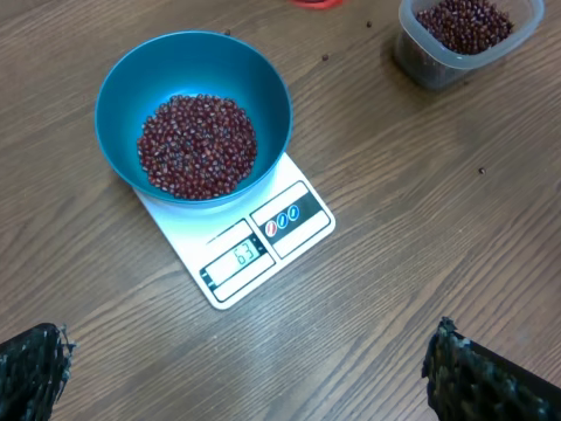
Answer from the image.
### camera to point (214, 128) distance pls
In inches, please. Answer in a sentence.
The camera is separated from point (214, 128) by 14.6in.

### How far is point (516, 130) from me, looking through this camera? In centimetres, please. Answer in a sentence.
The camera is separated from point (516, 130) by 48.4cm.

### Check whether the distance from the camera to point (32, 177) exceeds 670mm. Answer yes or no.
no

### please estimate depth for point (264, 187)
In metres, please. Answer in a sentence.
Point (264, 187) sits 0.390m from the camera.

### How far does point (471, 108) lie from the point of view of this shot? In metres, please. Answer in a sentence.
The range from the camera to point (471, 108) is 0.487m.

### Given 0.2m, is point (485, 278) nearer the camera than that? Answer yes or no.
no

